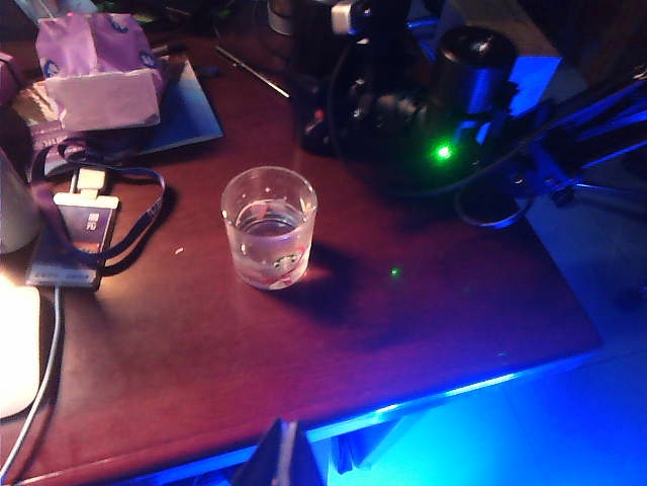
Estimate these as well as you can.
Looking at pixel [131, 365] and pixel [425, 201], what sits nearer the lens is pixel [131, 365].
Pixel [610, 118] appears at a camera distance of 374 millimetres.
Looking through the camera, pixel [232, 101] is about 574 millimetres away.
Pixel [418, 137] is at a depth of 425 millimetres.
The depth of pixel [511, 226] is 509 millimetres.
